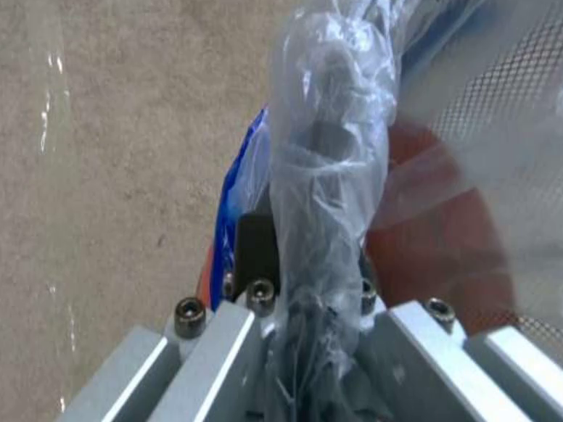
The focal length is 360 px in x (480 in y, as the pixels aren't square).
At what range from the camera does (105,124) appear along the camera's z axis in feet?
1.475

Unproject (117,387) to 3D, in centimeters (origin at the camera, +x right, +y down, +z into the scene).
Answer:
(-3.3, 2.6, 6.9)

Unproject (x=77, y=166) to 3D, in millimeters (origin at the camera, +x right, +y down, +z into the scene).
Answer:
(-251, -41, 421)

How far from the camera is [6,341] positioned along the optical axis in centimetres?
34.5

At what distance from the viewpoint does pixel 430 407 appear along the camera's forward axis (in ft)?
0.243

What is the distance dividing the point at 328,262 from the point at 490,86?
0.138 metres

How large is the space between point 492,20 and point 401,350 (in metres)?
0.135

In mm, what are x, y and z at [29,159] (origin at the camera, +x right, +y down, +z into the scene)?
(-299, -46, 399)

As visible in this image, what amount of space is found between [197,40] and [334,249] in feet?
1.706

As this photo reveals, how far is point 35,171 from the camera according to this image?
1.311 ft

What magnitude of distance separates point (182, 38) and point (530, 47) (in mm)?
475

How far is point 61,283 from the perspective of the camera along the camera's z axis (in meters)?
0.380

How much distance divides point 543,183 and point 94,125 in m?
0.457

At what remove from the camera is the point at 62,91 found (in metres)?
0.437

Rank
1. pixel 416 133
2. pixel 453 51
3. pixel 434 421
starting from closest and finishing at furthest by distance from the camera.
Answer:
1. pixel 434 421
2. pixel 453 51
3. pixel 416 133

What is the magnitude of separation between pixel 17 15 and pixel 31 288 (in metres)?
0.277

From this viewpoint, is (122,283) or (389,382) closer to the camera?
(389,382)

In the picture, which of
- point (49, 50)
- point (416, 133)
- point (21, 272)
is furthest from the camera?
point (49, 50)

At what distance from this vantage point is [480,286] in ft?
0.722

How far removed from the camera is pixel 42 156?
40.7 cm

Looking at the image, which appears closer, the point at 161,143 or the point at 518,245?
the point at 518,245

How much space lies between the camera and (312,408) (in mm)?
88

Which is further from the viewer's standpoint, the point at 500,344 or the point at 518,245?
the point at 518,245
